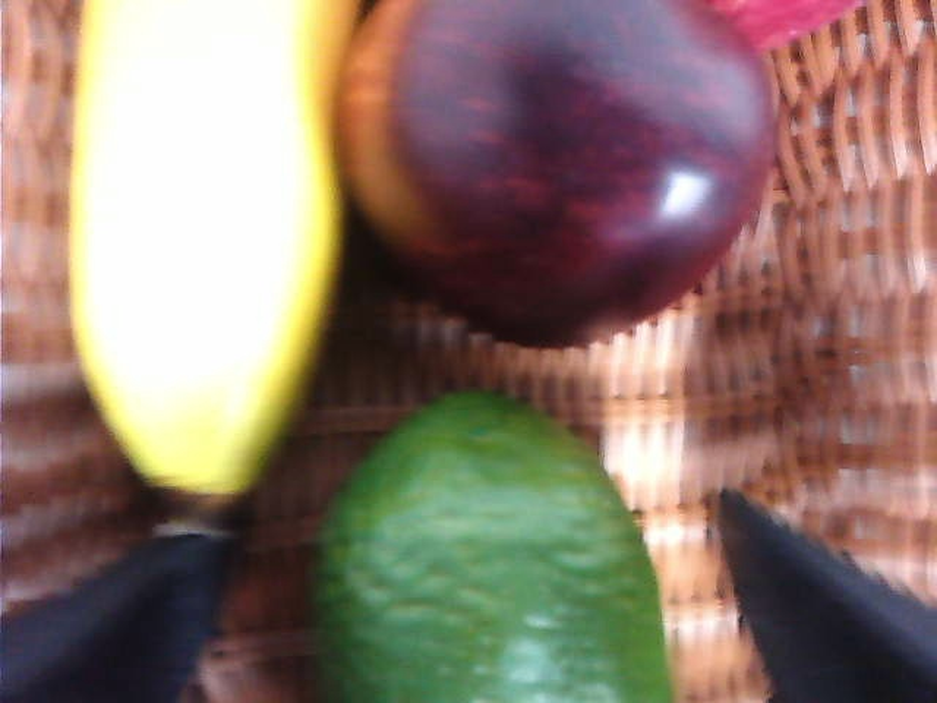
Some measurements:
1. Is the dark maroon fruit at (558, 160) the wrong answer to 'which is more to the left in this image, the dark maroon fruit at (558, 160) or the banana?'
yes
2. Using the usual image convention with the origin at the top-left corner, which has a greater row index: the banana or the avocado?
the avocado
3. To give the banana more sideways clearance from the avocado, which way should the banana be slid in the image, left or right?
left
